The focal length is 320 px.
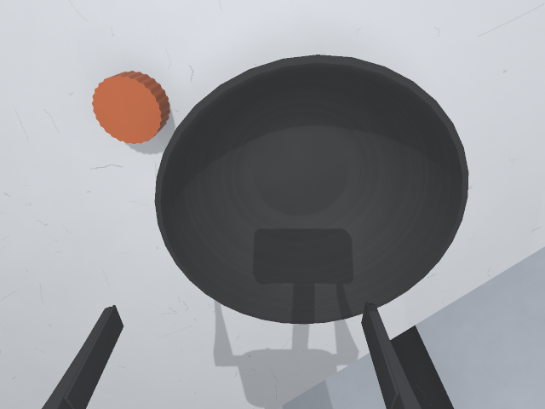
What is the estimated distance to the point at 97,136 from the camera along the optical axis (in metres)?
0.21

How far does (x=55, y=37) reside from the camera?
181mm

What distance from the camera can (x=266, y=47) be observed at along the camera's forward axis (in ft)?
0.60

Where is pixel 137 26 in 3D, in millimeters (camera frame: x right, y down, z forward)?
(-76, -101, 179)

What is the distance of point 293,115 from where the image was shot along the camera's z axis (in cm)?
19.8

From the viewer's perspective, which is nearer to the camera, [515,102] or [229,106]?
[229,106]

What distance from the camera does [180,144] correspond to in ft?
0.52

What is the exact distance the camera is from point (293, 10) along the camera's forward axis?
0.17 meters

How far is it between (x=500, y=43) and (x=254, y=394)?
1.305 feet

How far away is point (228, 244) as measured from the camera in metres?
0.22

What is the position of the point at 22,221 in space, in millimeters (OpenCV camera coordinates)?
(-195, 14, 246)

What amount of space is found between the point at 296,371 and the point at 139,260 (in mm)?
210

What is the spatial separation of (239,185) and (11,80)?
0.502 ft

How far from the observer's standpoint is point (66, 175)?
0.23m

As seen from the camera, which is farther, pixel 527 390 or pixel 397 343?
pixel 397 343

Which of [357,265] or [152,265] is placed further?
[152,265]

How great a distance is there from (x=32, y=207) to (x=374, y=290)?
0.26m
